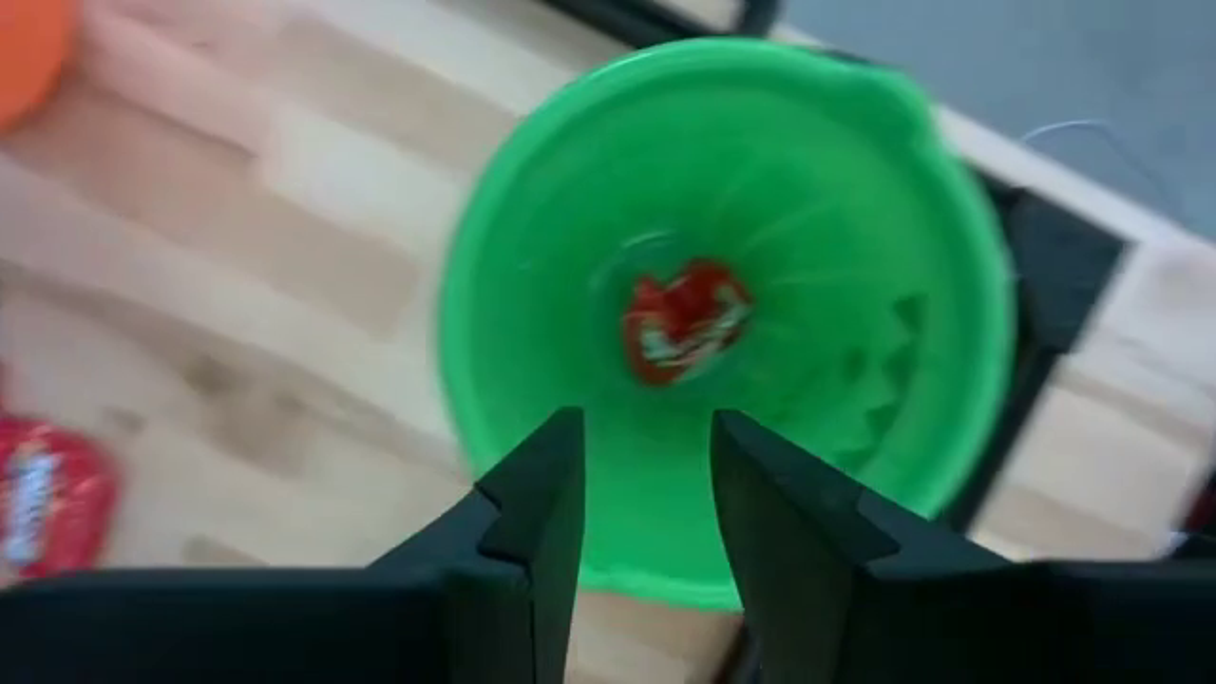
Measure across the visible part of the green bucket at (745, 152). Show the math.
Actual size ≈ 16.7 cm
Edge pixels: (460, 434), (980, 192)
Apparent size = √((980 - 460)² + (434 - 192)²) = 574 px
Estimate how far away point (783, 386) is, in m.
0.289
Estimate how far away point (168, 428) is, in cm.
31.3
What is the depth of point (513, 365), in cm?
21.8
